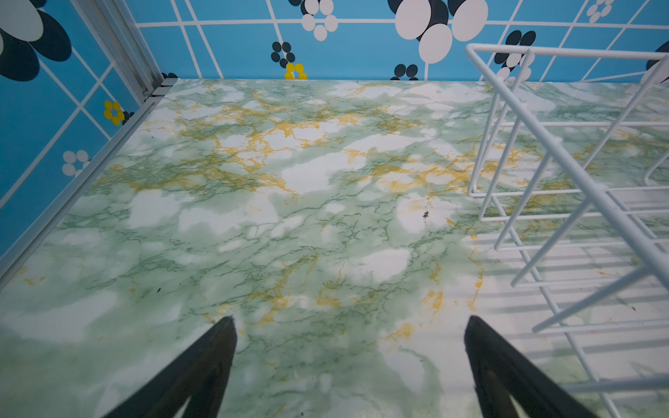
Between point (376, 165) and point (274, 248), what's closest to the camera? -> Checking point (376, 165) against point (274, 248), the one with less depth is point (274, 248).
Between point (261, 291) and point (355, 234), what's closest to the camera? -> Checking point (261, 291) against point (355, 234), the one with less depth is point (261, 291).
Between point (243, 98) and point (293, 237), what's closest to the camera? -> Checking point (243, 98) against point (293, 237), the one with less depth is point (293, 237).
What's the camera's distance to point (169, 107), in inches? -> The image puts point (169, 107) at a depth of 12.2 in.
